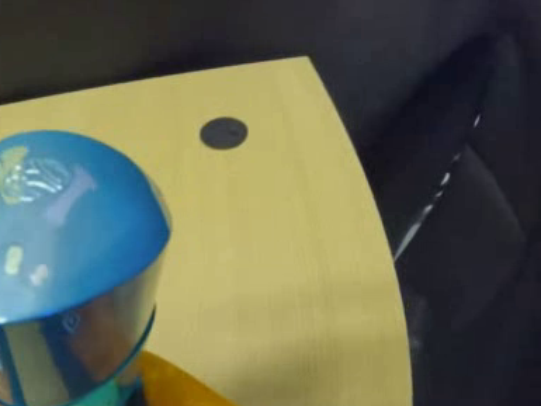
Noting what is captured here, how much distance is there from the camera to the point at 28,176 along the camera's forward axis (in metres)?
0.06

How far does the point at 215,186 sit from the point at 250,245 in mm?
92

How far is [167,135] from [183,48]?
0.628 feet

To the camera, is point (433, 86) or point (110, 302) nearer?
point (110, 302)

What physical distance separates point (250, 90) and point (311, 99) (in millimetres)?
84

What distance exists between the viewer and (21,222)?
0.06m

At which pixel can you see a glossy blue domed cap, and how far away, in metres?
(49, 252), 0.059 metres

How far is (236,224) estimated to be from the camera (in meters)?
0.45

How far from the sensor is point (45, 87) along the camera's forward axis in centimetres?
63.9

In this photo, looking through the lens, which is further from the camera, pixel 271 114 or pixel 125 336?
pixel 271 114

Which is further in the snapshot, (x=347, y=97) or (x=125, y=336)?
(x=347, y=97)

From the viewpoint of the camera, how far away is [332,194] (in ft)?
1.56

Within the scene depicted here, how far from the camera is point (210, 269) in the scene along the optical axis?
16.39 inches

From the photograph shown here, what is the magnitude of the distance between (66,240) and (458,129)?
94.1 centimetres

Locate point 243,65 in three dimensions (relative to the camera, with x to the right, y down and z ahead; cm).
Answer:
(-2.8, -22.4, 65.2)

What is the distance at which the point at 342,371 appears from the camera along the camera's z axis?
0.35 meters

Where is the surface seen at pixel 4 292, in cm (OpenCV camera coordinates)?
(-3.6, 1.5, 5.5)

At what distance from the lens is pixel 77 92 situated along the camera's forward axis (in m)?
0.63
